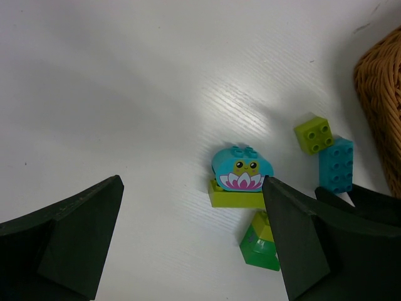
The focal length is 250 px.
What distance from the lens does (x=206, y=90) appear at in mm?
259

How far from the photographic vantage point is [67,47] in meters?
0.233

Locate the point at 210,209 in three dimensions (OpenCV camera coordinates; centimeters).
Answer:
(1.0, 7.3, 30.5)

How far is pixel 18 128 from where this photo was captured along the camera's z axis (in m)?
0.250

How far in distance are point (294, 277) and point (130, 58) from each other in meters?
0.229

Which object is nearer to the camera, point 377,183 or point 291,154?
point 291,154

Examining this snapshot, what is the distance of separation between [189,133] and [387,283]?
9.02 inches

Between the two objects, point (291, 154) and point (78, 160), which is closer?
point (78, 160)

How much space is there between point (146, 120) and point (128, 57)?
64 mm

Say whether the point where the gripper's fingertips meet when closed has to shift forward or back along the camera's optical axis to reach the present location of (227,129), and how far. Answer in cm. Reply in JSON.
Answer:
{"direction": "forward", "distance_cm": 12.6}

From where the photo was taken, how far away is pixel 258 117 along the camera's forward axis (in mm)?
275

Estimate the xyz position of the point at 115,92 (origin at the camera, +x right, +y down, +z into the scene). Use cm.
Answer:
(-8.9, -6.0, 25.0)

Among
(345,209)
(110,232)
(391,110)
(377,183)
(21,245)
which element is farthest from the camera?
(377,183)

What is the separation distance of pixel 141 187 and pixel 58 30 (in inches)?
6.98

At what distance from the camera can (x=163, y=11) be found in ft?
0.764

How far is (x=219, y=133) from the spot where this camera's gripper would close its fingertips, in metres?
0.135

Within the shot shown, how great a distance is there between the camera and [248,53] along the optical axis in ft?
0.829

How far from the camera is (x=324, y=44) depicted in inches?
10.17

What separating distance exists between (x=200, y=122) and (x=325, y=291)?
0.211m

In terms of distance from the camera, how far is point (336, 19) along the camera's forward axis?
252mm

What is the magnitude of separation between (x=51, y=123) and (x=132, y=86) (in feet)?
0.304

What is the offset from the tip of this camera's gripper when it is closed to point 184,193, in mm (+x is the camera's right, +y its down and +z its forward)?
(-16, 32, 145)

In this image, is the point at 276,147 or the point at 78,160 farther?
the point at 276,147

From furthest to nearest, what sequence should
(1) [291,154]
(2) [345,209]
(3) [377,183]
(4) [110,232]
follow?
1. (3) [377,183]
2. (1) [291,154]
3. (2) [345,209]
4. (4) [110,232]

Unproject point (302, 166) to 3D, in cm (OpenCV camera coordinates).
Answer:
(12.2, 2.0, 30.1)

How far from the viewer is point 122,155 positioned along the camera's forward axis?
271 millimetres

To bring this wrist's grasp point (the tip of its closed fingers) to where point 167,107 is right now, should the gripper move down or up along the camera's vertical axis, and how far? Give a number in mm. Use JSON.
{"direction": "up", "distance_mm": 64}
